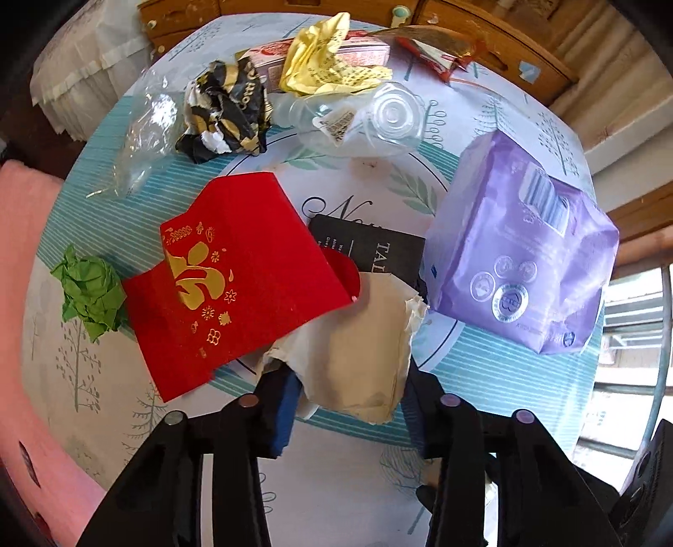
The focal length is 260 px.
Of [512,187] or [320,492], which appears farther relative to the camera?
[320,492]

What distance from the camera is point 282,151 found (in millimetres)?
180

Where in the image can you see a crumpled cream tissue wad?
(358, 358)

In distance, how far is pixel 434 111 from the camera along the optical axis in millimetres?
210

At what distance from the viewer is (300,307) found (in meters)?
0.112

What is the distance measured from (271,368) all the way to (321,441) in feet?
0.280

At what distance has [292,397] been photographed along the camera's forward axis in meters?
0.094

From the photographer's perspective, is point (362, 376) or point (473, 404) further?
point (473, 404)

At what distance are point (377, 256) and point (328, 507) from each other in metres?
0.185

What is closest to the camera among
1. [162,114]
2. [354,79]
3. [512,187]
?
[512,187]

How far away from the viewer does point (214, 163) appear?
17.1 centimetres

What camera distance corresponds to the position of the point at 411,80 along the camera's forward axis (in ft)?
0.708

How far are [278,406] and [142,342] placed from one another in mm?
133

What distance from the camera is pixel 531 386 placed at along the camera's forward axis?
0.575 feet

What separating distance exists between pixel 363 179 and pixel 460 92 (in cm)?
20.5

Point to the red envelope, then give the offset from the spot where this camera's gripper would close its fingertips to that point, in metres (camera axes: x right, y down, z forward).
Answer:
(236,286), offset (-0.052, -0.036, -0.017)

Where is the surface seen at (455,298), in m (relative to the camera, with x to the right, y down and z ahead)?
(0.051, 0.004, 0.115)

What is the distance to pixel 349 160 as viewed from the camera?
18.5cm

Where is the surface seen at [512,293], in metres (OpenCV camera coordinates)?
(0.085, 0.002, 0.114)
